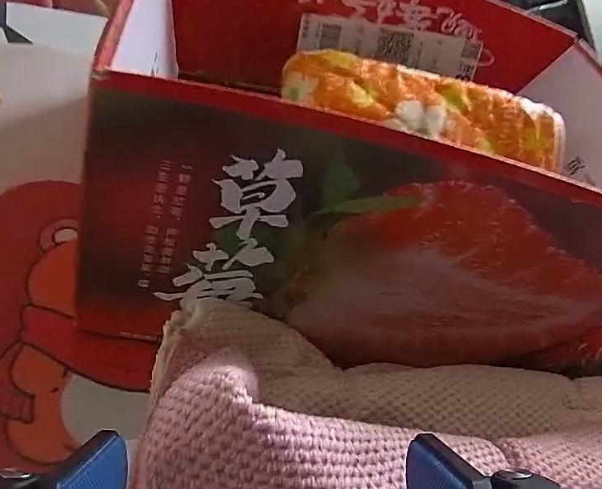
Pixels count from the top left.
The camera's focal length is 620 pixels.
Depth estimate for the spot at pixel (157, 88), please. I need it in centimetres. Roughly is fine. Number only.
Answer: 18
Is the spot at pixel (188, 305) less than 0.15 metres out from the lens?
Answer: no
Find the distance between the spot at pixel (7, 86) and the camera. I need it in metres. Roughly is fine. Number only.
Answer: 0.37
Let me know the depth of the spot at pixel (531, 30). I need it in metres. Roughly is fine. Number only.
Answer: 0.41
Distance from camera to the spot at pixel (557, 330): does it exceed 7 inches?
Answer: yes
